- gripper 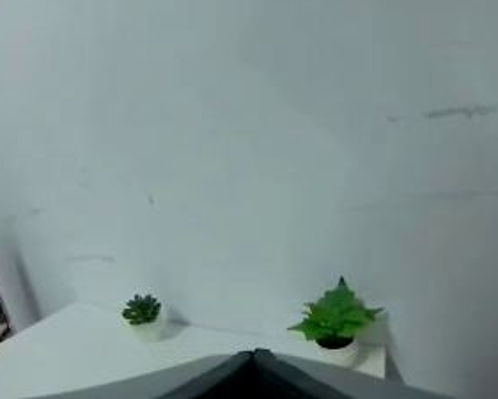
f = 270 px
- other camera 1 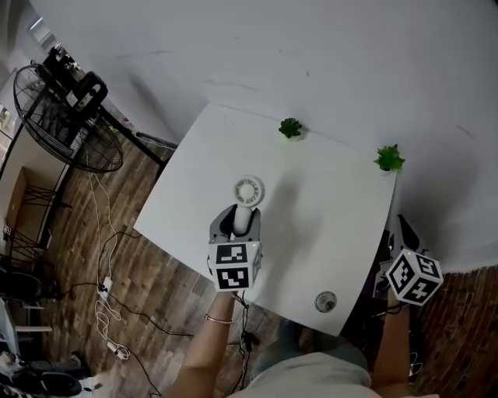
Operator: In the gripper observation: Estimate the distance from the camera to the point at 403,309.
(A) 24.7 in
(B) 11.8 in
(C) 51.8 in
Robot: B
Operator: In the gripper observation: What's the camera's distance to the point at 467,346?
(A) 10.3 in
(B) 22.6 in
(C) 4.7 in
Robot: A
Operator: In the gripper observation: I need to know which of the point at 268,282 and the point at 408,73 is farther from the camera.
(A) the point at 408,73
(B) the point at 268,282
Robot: B
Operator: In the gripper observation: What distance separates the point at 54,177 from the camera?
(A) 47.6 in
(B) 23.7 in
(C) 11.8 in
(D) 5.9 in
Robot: B
